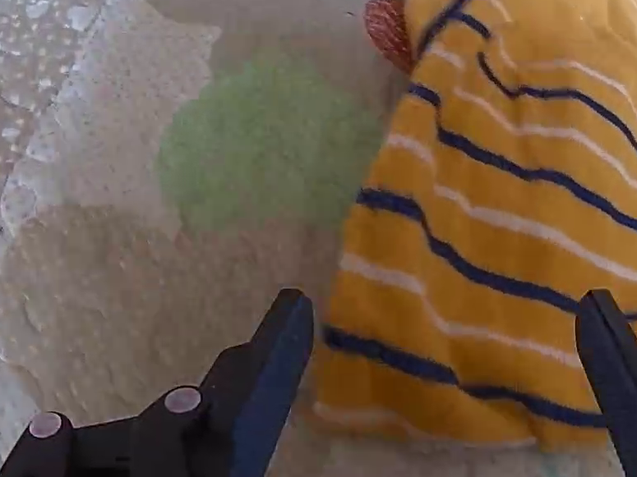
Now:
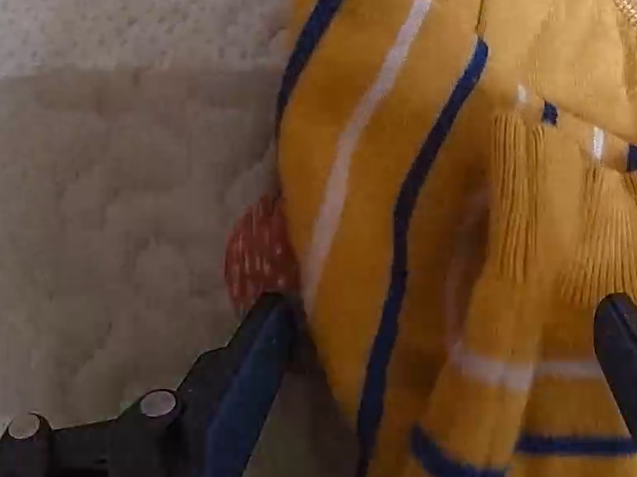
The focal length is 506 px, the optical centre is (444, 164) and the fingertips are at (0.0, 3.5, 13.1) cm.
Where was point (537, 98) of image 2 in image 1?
[522, 15]
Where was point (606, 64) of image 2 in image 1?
[593, 2]
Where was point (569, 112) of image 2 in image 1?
[549, 31]
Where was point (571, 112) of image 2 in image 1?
[552, 31]
